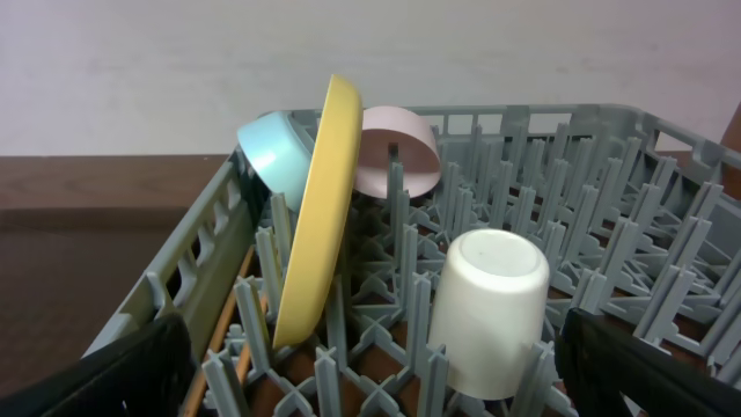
(1) How much space is there between your fingertips and the cup at pixel x=486, y=307 in millimeters?
Solution: 128
(2) Determine the axial distance between the fingertips and the plate at pixel x=318, y=209. (in millimeters)
Solution: 93
(3) Operator check: the plate at pixel x=318, y=209 left or right of TCP?
Solution: left
